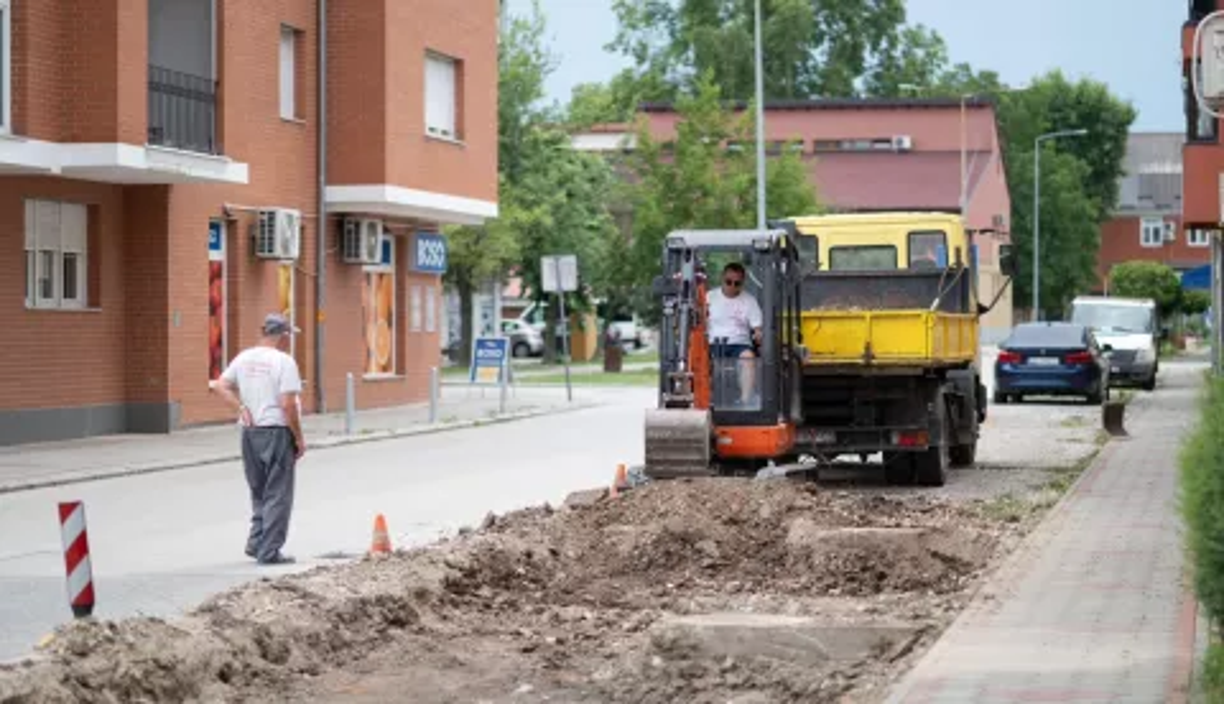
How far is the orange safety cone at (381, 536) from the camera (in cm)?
1511.7
